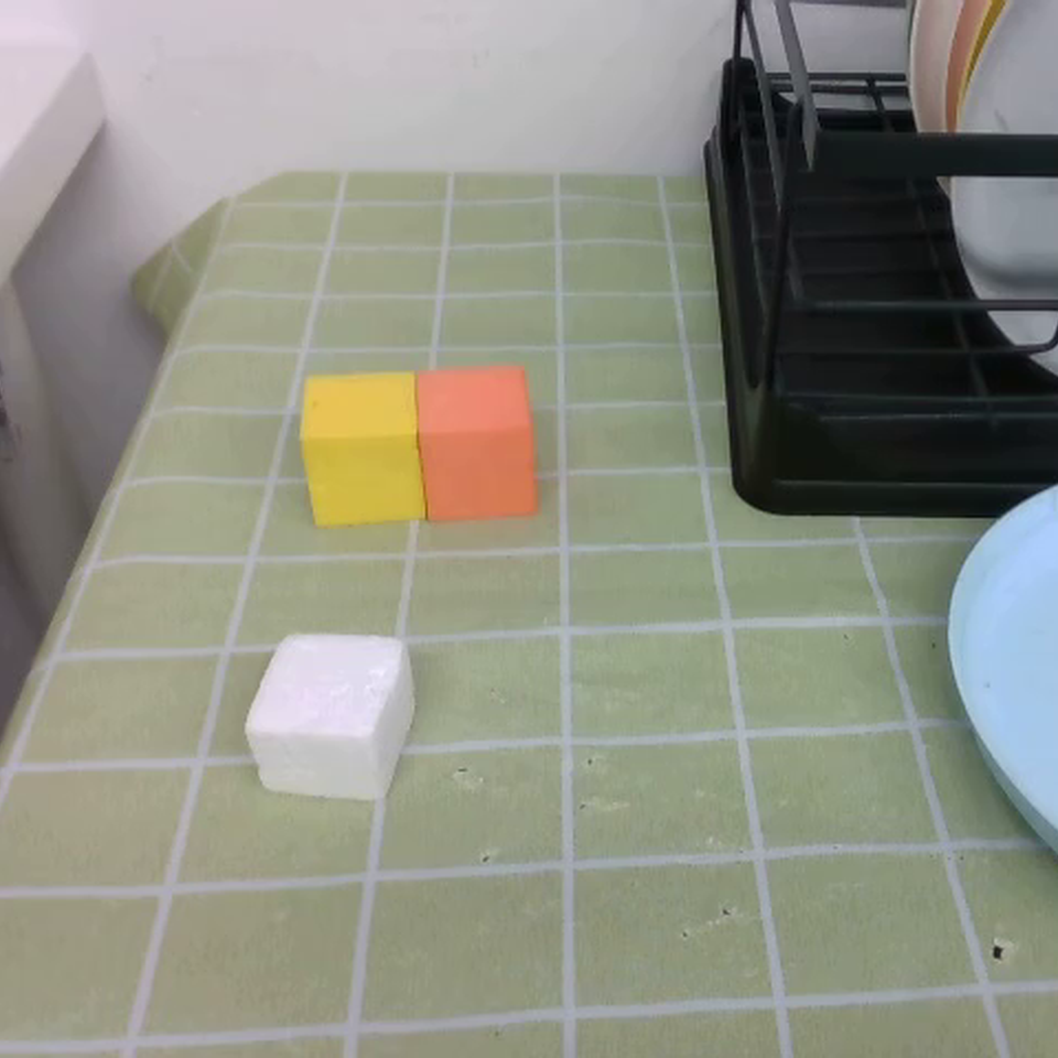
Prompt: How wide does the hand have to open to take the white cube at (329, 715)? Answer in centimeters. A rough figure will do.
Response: Probably around 4 centimeters.

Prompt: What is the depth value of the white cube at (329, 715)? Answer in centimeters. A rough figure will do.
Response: The white cube at (329, 715) sits about 36 centimeters away.

